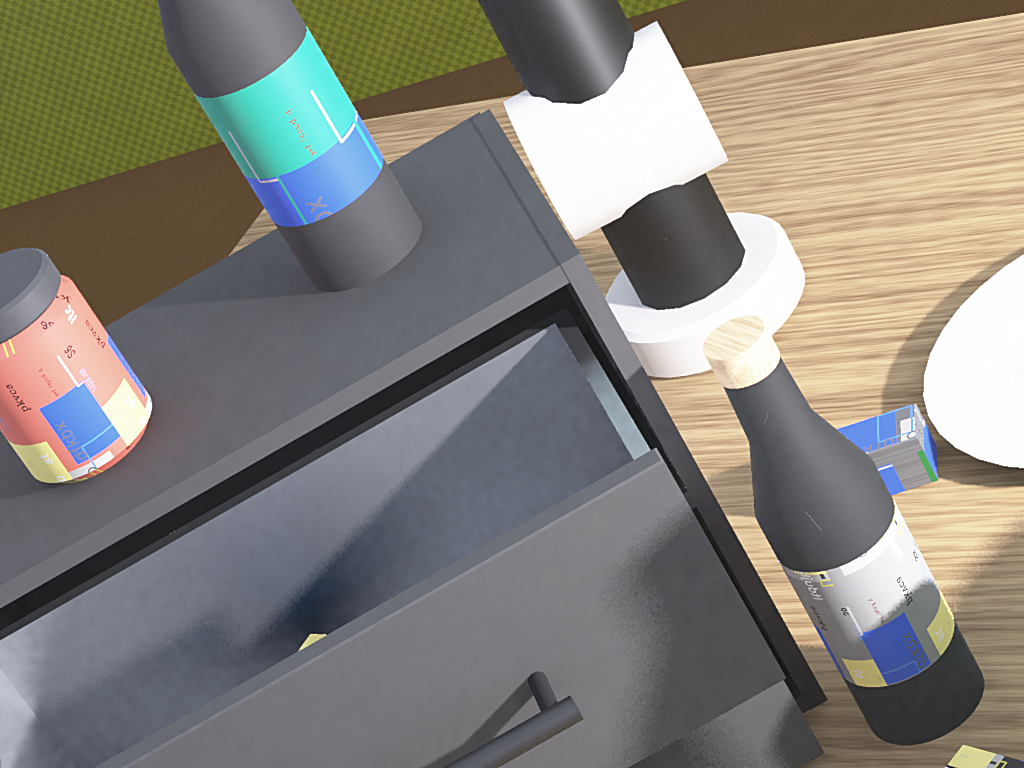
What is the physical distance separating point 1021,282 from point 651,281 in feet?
0.733

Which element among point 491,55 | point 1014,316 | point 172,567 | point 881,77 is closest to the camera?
point 172,567

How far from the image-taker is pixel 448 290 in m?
1.293

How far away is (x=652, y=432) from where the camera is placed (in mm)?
1385

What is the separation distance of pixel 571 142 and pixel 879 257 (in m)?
0.211

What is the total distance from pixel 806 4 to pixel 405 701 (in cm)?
294.1

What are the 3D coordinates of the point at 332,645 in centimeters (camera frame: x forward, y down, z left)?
(113.5, 10.4, 7.1)

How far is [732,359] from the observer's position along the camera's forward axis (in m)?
1.247

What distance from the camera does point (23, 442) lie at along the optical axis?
129.8 cm

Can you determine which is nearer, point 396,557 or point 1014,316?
point 396,557

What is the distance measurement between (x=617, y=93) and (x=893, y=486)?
28.3 cm

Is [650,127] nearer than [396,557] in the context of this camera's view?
No

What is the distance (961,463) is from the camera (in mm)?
1505

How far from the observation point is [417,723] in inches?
45.59

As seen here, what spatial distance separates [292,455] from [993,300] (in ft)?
1.323

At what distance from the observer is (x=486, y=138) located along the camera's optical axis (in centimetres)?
139.4

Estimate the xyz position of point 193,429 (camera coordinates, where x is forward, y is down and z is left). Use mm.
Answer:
(1301, 21, 145)

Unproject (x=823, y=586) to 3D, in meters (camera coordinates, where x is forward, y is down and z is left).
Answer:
(1.300, 0.092, -0.142)

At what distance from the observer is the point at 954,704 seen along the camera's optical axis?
134.2cm

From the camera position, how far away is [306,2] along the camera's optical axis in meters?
4.325

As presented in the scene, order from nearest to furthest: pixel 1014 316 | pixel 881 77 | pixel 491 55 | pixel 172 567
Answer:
pixel 172 567, pixel 1014 316, pixel 881 77, pixel 491 55

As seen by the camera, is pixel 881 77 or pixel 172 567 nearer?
pixel 172 567

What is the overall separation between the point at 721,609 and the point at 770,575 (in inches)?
13.42
